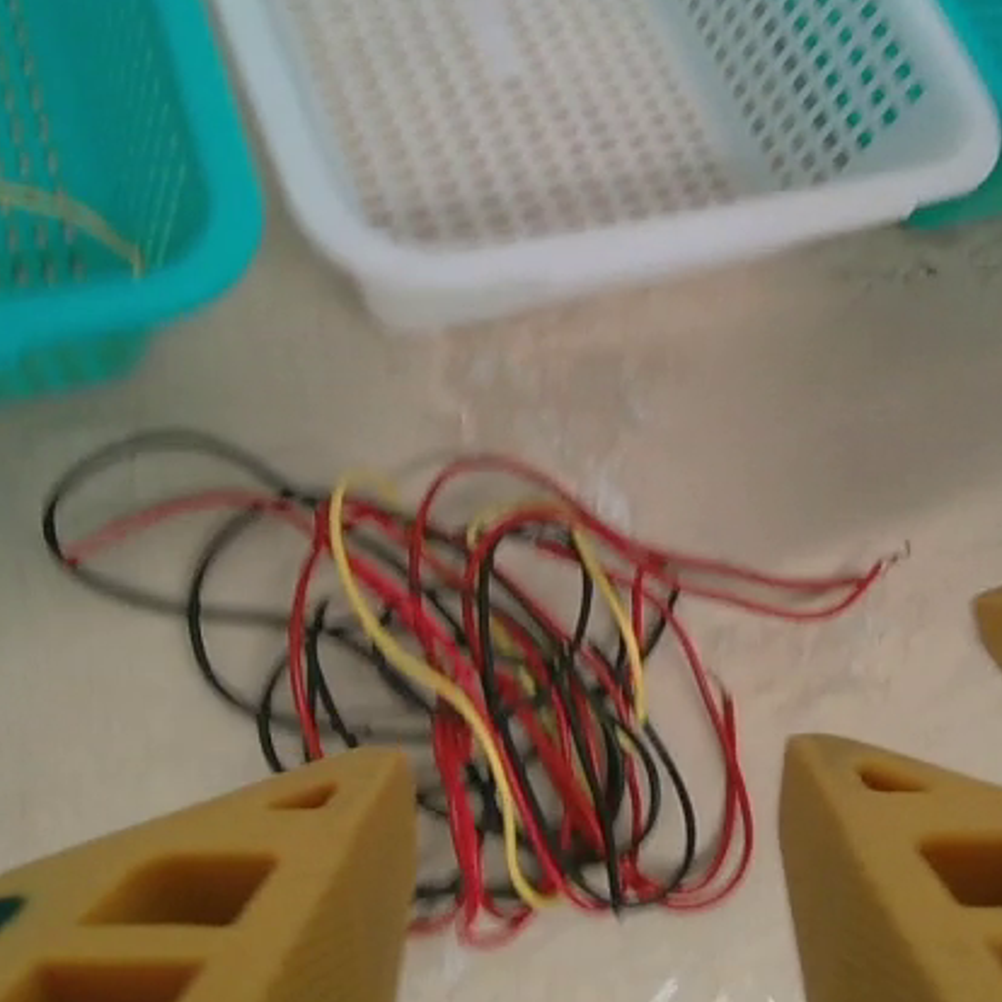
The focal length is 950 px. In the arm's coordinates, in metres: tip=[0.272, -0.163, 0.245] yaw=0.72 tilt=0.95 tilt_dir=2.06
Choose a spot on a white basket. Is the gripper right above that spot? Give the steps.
White basket: at (545, 81)
Spot straight below the gripper: (358, 859)
Error right in the picture ≈ 0.046 m
Error up in the picture ≈ 0.322 m
Picture right, in the arm's axes = (cos(yaw), sin(yaw)) = (cos(0.72), sin(0.72)) = (0.752, 0.659)
Picture up, in the arm's axes = (-sin(yaw), cos(yaw)) = (-0.659, 0.752)
Move = error right × picture right + error up × picture up = 0.046 × (0.752, 0.659) + 0.322 × (-0.659, 0.752) = (-0.178, 0.272) m
Goal = tip + move = (0.272, -0.163) + (-0.178, 0.272) = (0.094, 0.109) m
Distance to move = √((-0.178)² + 0.272²) = 0.325 m
Lined up (within 0.02 m)? 0.325 ≥ 0.02, so no
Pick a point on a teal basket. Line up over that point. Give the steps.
Teal basket: at (13, 18)
Spot straight below the gripper: (358, 859)
Error right in the picture ≈ -0.166 m
Error up in the picture ≈ 0.293 m
Picture right, in the arm's axes = (cos(yaw), sin(yaw)) = (cos(0.72), sin(0.72)) = (0.752, 0.659)
Picture up, in the arm's axes = (-sin(yaw), cos(yaw)) = (-0.659, 0.752)
Move = error right × picture right + error up × picture up = -0.166 × (0.752, 0.659) + 0.293 × (-0.659, 0.752) = (-0.318, 0.111) m
Goal = tip + move = (0.272, -0.163) + (-0.318, 0.111) = (-0.046, -0.052) m
Distance to move = √((-0.318)² + 0.111²) = 0.337 m
Lined up to begin with (within 0.02 m)? 0.337 ≥ 0.02, so no
